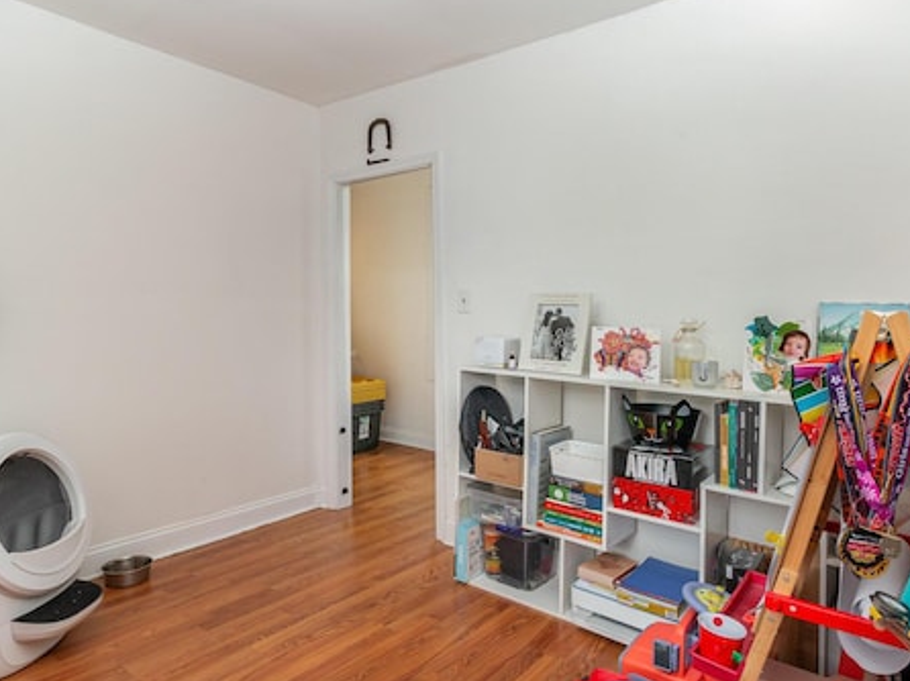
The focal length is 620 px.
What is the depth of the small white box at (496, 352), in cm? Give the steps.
Edge pixels: (472, 351), (519, 351)
Actual span ~ 22.0 cm
Span in the image = 519 - 472 = 47 px
Depth = focal length * actual span / span in the image = 620 * 22.0 / 47 = 290.2 cm
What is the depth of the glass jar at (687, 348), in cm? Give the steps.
Edge pixels: (689, 320), (688, 384)
Actual span ~ 25.1 cm
Span in the image = sqrt((689 - 688)**2 + (384 - 320)**2) = 64 px
Depth = focal length * actual span / span in the image = 620 * 25.1 / 64 = 243.2 cm
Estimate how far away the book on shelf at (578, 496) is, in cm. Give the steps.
Edge pixels: (546, 488), (603, 498)
Actual span ~ 24.3 cm
Span in the image = sqrt((603 - 546)**2 + (498 - 488)**2) = 58 px
Depth = focal length * actual span / span in the image = 620 * 24.3 / 58 = 259.8 cm
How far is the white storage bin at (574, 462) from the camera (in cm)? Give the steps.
Edge pixels: (549, 462), (606, 462)
Actual span ~ 23.7 cm
Span in the image = 606 - 549 = 57 px
Depth = focal length * actual span / span in the image = 620 * 23.7 / 57 = 257.8 cm
